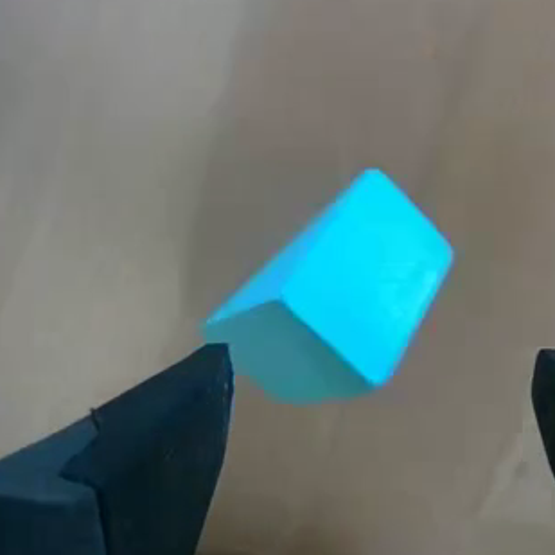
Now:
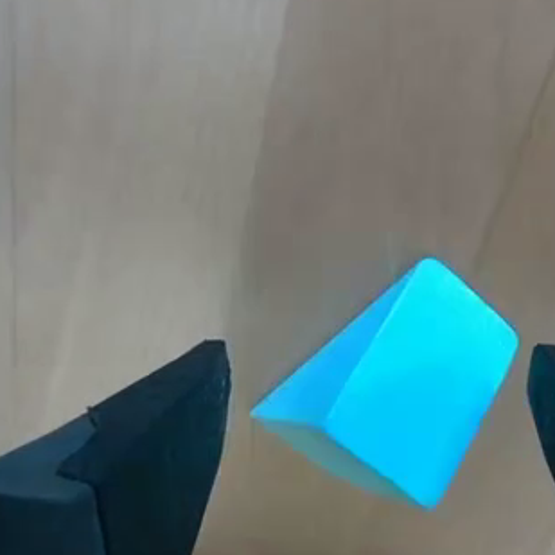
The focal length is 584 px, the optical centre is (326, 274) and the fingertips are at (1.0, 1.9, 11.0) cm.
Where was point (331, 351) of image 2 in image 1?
[284, 256]
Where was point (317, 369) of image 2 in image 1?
[272, 268]
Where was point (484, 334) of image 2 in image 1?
[421, 237]
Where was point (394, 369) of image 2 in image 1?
[345, 254]
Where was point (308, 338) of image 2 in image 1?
[260, 251]
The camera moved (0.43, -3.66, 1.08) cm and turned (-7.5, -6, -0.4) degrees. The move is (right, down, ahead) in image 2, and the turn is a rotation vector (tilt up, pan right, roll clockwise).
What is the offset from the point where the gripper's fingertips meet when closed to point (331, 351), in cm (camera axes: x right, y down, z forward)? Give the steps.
In image 1: (284, 256)
Lens distortion: small
With the camera's turn undone = (284, 256) rotated by (7.5, 6, 0.4) degrees = (346, 179)
Parallax in y = 179 − 351 = -172 px
Pixels from centre = 179 − 274 = -95 px
Depth = (focal length × move down − pixels from centre × move ahead) ÷ parallax = (584 × (-3.66) − (-95) × 1.08) ÷ (-172) = (-2137.44 − (-102.6)) ÷ (-172) = -2034.84 ÷ (-172) = 11.8 cm
Right of the camera = (x − centre x) × depth ÷ focal length = (331 − 326) × 11.8 ÷ 584 = 0.1 cm
Down from the camera = (y − centre y) × depth ÷ focal length = (351 − 274) × 11.8 ÷ 584 = 1.6 cm
Offset = (right, down, depth) − fingertips = (0.1, 1.6, 11.8) − (1.0, 1.9, 11.0) = (-0.9, -0.3, 0.8) cm
If I closed now, would that point be between the fingertips? maybe
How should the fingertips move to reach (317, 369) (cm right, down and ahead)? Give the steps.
In image 1: (272, 268)
Lens distortion: small
With the camera's turn undone = (272, 268) rotated by (7.5, 6, 0.4) degrees = (333, 191)
Parallax in y = 191 − 369 = -178 px
Pixels from centre = 191 − 274 = -83 px
Depth = (focal length × move down − pixels from centre × move ahead) ÷ parallax = (584 × (-3.66) − (-83) × 1.08) ÷ (-178) = (-2137.44 − (-89.64)) ÷ (-178) = -2047.8 ÷ (-178) = 11.5 cm
Right of the camera = (x − centre x) × depth ÷ focal length = (317 − 326) × 11.5 ÷ 584 = -0.2 cm
Down from the camera = (y − centre y) × depth ÷ focal length = (369 − 274) × 11.5 ÷ 584 = 1.9 cm
Offset = (right, down, depth) − fingertips = (-0.2, 1.9, 11.5) − (1.0, 1.9, 11.0) = (-1.2, 0.0, 0.5) cm
If I closed now, would that point be between the fingertips? maybe
